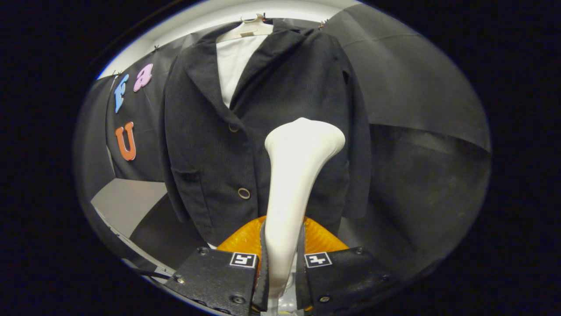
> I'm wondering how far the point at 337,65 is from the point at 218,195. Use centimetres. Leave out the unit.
35.2
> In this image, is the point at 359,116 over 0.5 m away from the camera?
No
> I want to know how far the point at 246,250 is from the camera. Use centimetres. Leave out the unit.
7.8
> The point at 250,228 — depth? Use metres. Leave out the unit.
0.110
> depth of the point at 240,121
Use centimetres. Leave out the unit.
19.7
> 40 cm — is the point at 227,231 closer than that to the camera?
Yes
